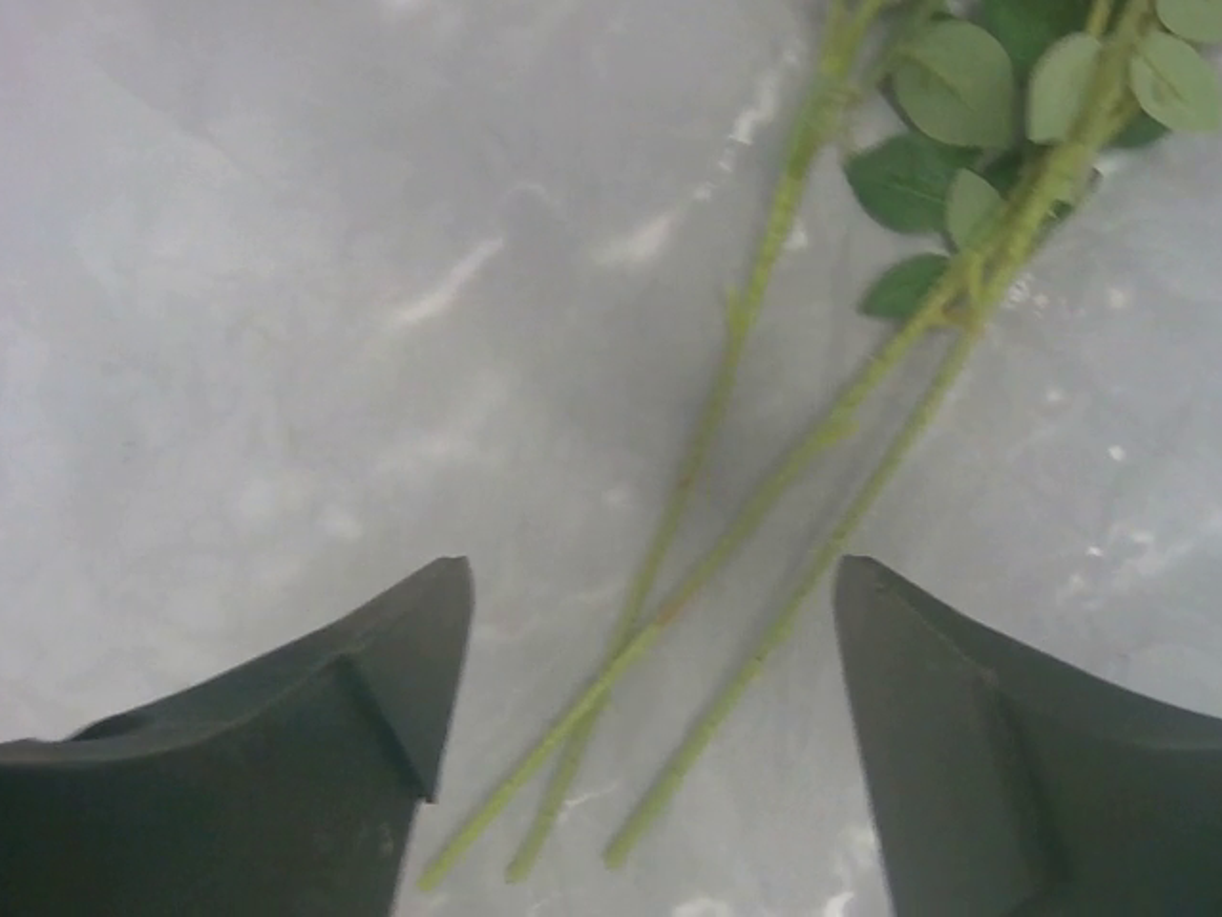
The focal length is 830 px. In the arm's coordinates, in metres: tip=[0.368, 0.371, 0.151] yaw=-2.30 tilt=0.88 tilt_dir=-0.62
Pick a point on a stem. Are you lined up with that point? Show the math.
Stem: pixel (831, 100)
Going straight down, the gripper lands at: (703, 522)
Offset right in the picture ≈ 0.042 m
Offset up in the picture ≈ 0.131 m
Picture right, in the arm's axes = (cos(yaw), sin(yaw)) = (cos(-2.30), sin(-2.30)) = (-0.666, -0.746)
Picture up, in the arm's axes = (-sin(yaw), cos(yaw)) = (0.746, -0.666)
Move = offset right × picture right + offset up × picture up = 0.042 × (-0.666, -0.746) + 0.131 × (0.746, -0.666) = (0.070, -0.119) m
Target = tip + move = (0.368, 0.371) + (0.070, -0.119) = (0.438, 0.252) m
Length of the move = √(0.070² + (-0.119)²) = 0.138 m
Lined up (within 0.02 m)? 0.138 ≥ 0.02, so no
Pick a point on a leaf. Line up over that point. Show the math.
Leaf: pixel (1175, 77)
Going straight down, the gripper lands at: (703, 522)
Offset right in the picture ≈ 0.132 m
Offset up in the picture ≈ 0.123 m
Picture right, in the arm's axes = (cos(yaw), sin(yaw)) = (cos(-2.30), sin(-2.30)) = (-0.666, -0.746)
Picture up, in the arm's axes = (-sin(yaw), cos(yaw)) = (0.746, -0.666)
Move = offset right × picture right + offset up × picture up = 0.132 × (-0.666, -0.746) + 0.123 × (0.746, -0.666) = (0.004, -0.180) m
Target = tip + move = (0.368, 0.371) + (0.004, -0.180) = (0.372, 0.191) m
Length of the move = √(0.004² + (-0.180)²) = 0.180 m
Already lined up (within 0.02 m)? 0.180 ≥ 0.02, so no
